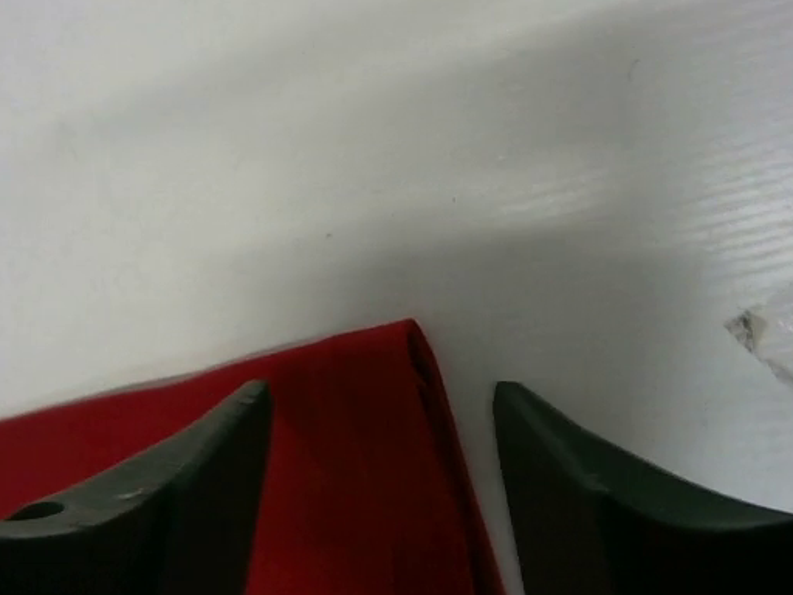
How far apart are the jaw tips and the cloth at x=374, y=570? Tell me briefly.
0.06 meters from the fingertips.
